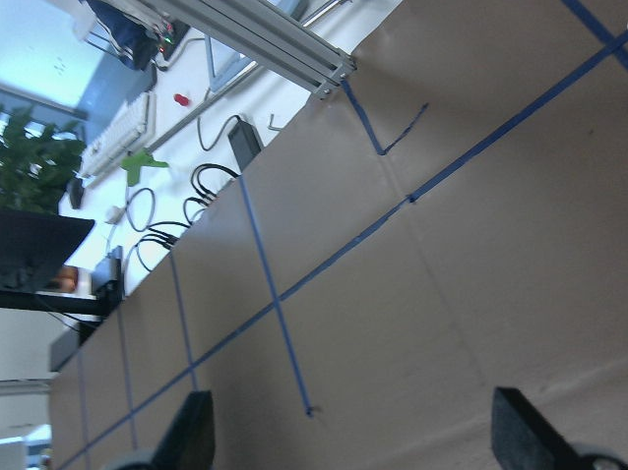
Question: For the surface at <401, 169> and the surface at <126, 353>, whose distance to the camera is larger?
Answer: the surface at <126, 353>

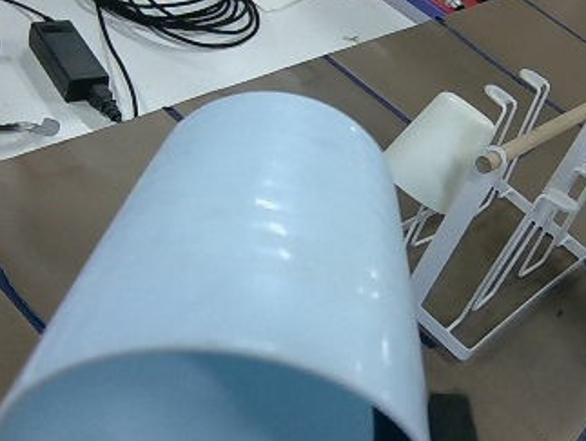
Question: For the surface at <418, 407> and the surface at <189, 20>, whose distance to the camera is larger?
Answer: the surface at <189, 20>

